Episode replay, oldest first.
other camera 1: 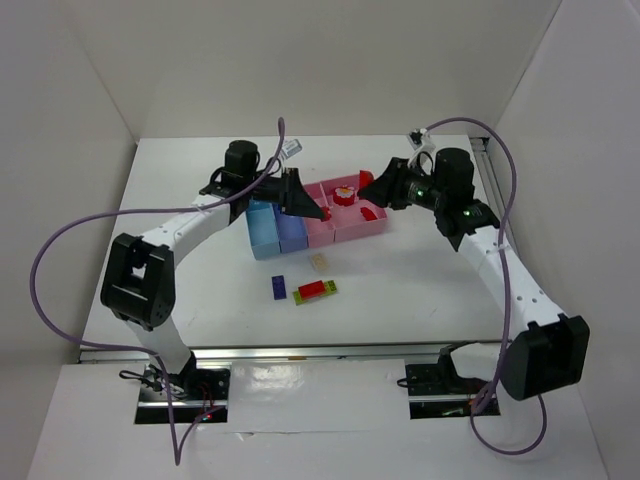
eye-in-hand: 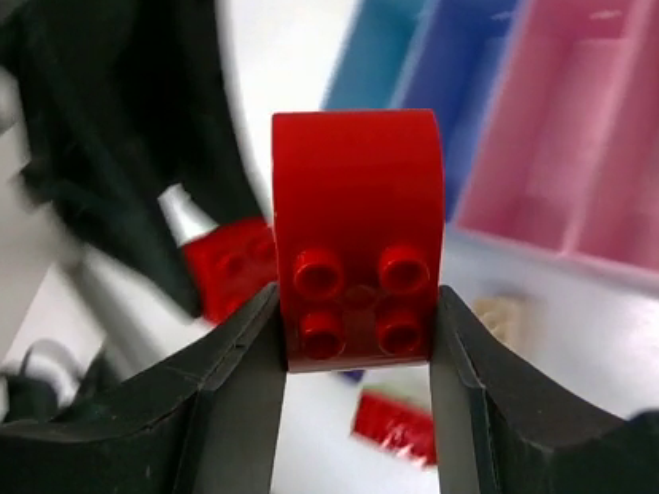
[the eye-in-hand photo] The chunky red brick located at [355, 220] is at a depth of 117 mm.
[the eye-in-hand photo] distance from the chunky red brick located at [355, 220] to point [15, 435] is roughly 79 mm
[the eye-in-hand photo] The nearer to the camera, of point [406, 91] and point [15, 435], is point [15, 435].
